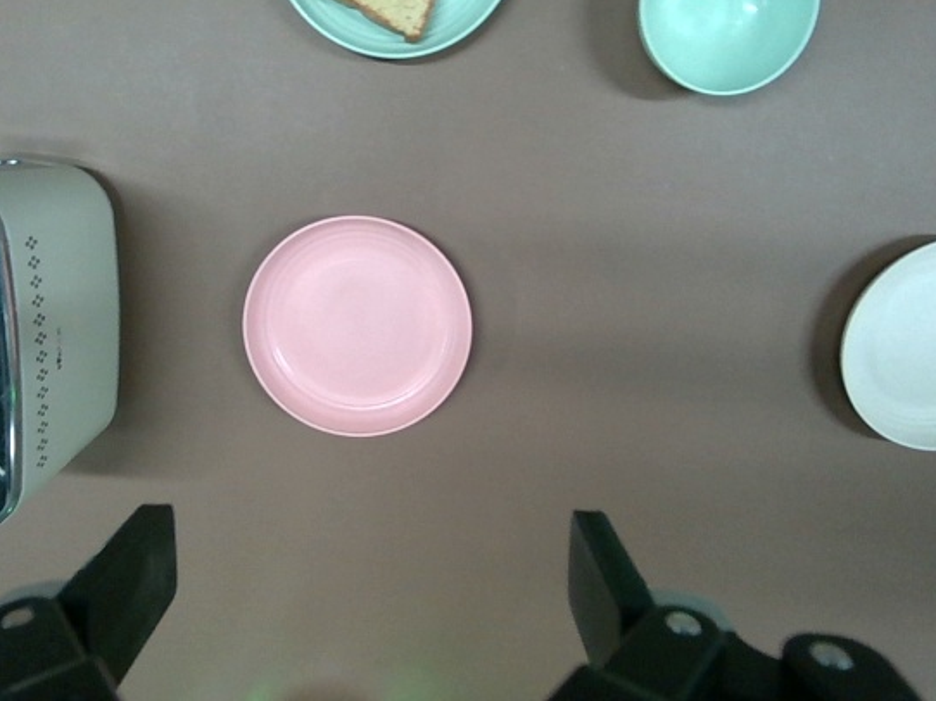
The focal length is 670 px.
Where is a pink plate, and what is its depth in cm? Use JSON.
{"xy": [360, 316], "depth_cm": 60.0}
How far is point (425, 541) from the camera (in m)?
0.650
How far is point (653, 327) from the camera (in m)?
0.604
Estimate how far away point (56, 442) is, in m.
0.494
